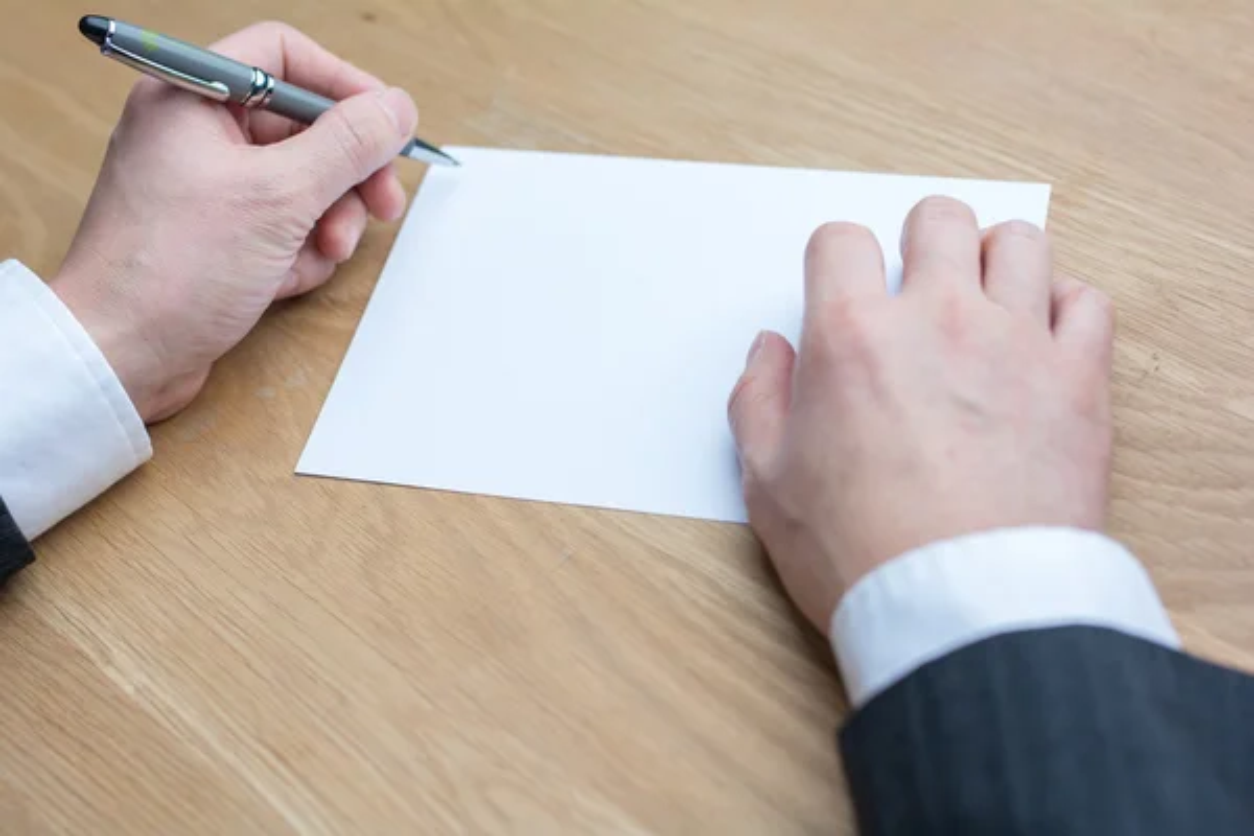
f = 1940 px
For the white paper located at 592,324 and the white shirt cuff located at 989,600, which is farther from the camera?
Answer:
The white paper, it's more distant.
